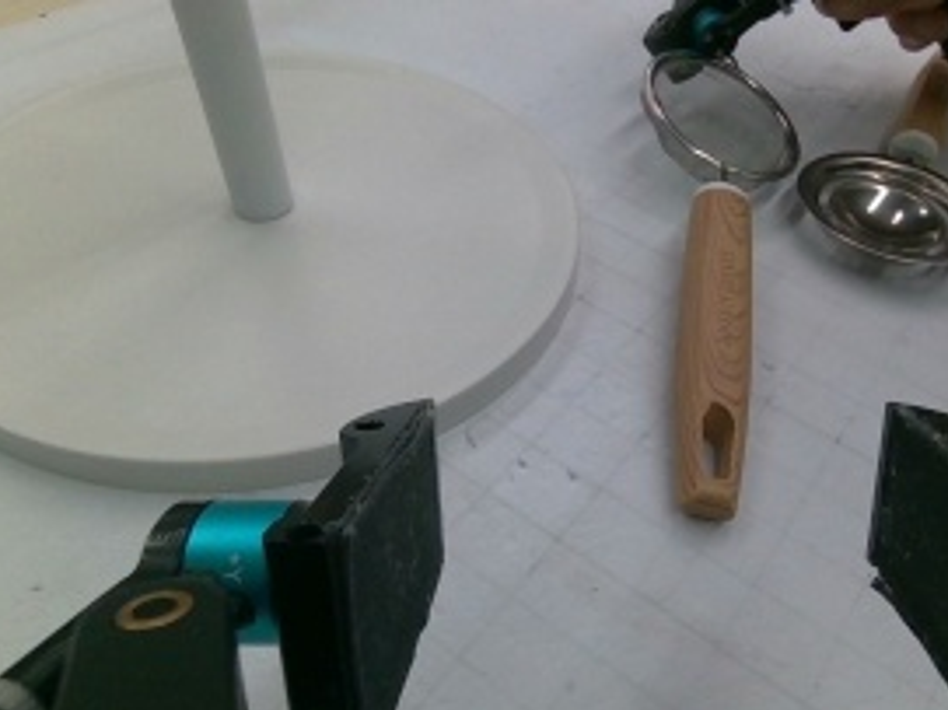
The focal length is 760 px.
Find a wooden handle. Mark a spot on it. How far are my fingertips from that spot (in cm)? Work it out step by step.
Where the fingertips would meet: at (653, 462), depth ≈ 11.2 cm
Wooden handle: at (715, 327), depth ≈ 23.0 cm
Forward = object depth − fingertip depth = 23.0 − 11.2 = 11.8 cm
Right of the fingertips ≈ 3.0 cm
Down from the fingertips ≈ -3.4 cm
Distance = √(forward² + right² + down²) = √(11.8² + 3.0² + (-3.4)²) = 12.6 cm
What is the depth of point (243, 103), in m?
0.215
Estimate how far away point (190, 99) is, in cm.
28.4
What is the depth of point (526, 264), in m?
0.248
